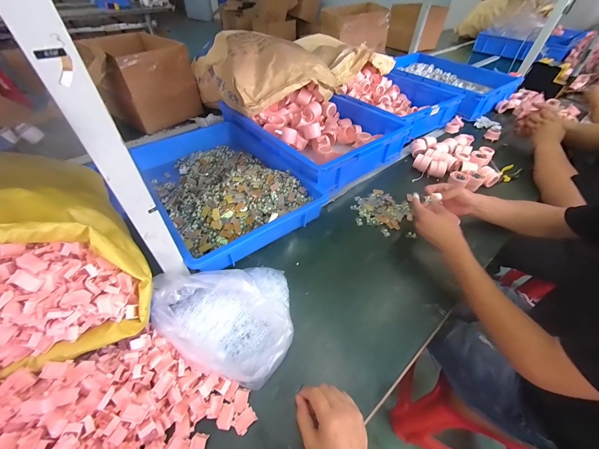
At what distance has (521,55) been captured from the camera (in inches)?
53.45

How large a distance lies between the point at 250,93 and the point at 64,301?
2.364ft

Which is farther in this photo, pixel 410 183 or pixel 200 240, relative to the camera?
pixel 410 183

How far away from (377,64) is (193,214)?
1013 millimetres

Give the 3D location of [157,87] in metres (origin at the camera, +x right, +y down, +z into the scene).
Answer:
(-0.541, -0.522, 0.959)

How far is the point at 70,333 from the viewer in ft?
1.208

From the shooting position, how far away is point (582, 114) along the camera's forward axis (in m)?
1.146

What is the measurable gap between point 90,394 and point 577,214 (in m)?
1.157

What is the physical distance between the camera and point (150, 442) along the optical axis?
0.369 metres

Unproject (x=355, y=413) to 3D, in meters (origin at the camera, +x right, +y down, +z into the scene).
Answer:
(0.085, 0.289, 0.385)

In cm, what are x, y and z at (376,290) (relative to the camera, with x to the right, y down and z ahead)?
(17.3, 14.8, 57.0)

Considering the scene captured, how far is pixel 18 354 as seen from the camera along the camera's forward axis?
1.184 ft

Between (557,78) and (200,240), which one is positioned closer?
(200,240)

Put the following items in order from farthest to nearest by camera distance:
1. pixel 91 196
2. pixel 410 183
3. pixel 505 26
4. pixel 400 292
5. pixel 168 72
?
1. pixel 505 26
2. pixel 168 72
3. pixel 410 183
4. pixel 400 292
5. pixel 91 196

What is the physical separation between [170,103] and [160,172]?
367 mm

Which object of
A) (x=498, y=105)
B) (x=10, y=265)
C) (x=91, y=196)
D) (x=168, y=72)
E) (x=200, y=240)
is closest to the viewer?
(x=10, y=265)

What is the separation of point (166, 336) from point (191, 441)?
0.518 feet

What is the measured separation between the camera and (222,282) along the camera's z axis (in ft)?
1.506

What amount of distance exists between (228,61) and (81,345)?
34.54 inches

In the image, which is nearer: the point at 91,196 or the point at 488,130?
the point at 91,196

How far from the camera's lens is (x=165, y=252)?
0.466 meters

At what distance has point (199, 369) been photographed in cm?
43.6

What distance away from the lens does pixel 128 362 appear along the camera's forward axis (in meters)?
0.404
